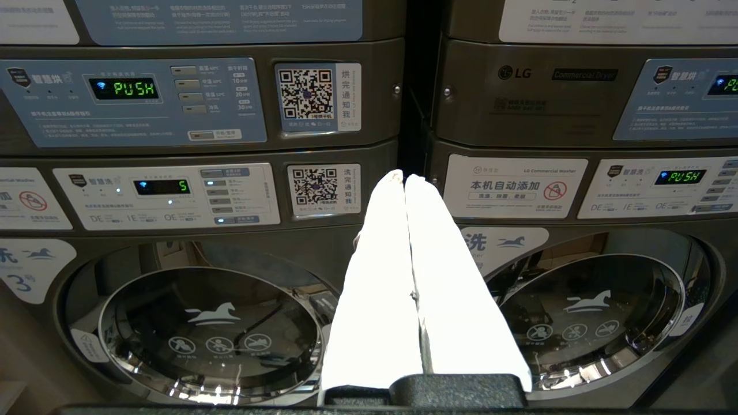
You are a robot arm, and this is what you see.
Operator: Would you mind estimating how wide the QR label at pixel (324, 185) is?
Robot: 0.100 meters
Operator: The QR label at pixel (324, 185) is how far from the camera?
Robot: 0.545 meters
